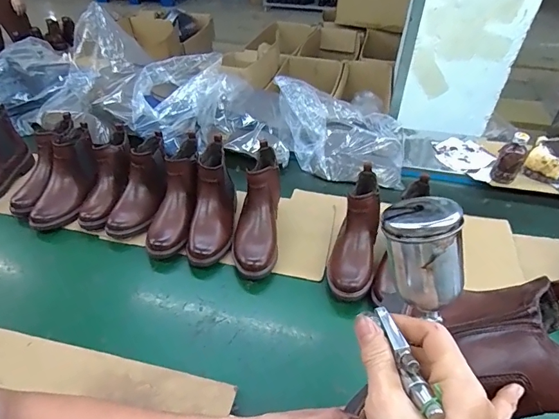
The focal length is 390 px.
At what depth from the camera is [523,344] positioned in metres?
0.33

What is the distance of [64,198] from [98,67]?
1.963ft

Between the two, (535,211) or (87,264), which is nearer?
(87,264)

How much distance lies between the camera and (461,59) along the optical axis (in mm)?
1683

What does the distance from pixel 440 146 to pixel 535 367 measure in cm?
93.4

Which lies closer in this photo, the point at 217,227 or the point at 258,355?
the point at 258,355

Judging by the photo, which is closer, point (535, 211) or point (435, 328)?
point (435, 328)

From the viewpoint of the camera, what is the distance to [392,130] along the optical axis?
1199 millimetres

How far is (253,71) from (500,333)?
196.4cm

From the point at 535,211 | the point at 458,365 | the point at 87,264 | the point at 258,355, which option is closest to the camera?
the point at 458,365

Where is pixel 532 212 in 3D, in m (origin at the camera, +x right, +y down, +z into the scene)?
(0.636, 0.007, 1.013)

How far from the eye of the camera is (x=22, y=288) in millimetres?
814

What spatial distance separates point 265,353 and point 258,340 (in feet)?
0.09

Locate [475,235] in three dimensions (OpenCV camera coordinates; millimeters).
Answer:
(469, 62, 961)

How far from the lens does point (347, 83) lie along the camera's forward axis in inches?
95.34

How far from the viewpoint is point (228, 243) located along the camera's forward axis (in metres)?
0.83

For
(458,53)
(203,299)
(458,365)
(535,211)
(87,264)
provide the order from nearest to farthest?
(458,365), (203,299), (87,264), (535,211), (458,53)

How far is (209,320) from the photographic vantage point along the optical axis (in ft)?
2.43

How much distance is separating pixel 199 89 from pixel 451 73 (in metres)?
1.18

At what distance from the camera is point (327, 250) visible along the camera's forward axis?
86.4cm

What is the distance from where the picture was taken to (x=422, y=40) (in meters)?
1.65

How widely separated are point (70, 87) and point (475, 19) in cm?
150.9

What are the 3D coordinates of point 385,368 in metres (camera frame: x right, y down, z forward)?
(0.071, 0.107, 0.266)
